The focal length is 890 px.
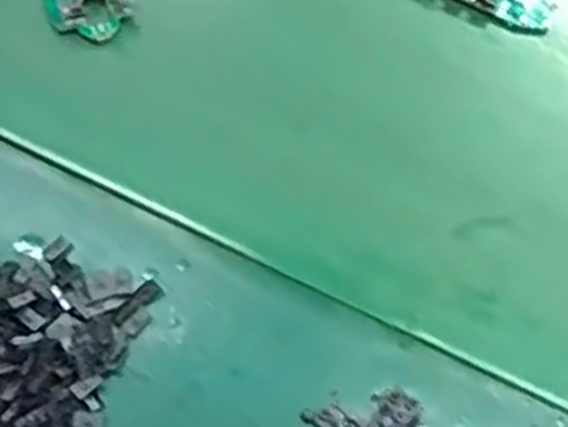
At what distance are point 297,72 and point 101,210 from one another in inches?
5.40

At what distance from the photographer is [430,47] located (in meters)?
0.517

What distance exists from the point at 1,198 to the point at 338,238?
6.76 inches

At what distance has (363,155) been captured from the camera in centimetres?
48.3

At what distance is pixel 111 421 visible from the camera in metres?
0.407

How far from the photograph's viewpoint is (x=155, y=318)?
16.87 inches

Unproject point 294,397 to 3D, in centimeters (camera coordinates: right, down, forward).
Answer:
(0.5, 8.7, 41.8)

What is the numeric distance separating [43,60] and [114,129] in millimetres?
58

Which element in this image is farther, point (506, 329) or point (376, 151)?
point (376, 151)

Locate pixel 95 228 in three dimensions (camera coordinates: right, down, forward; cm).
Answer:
(-9.4, 0.8, 44.9)

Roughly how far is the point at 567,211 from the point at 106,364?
251 mm

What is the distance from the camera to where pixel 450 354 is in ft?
1.419

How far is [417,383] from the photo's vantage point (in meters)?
0.423

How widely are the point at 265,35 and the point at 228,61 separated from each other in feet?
0.097

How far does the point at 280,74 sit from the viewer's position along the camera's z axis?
0.505m

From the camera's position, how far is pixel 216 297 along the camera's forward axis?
43.9 cm

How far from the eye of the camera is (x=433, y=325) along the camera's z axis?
1.445ft

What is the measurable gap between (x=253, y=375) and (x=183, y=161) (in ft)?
0.411

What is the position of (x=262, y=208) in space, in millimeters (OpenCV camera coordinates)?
(-11, -2, 467)
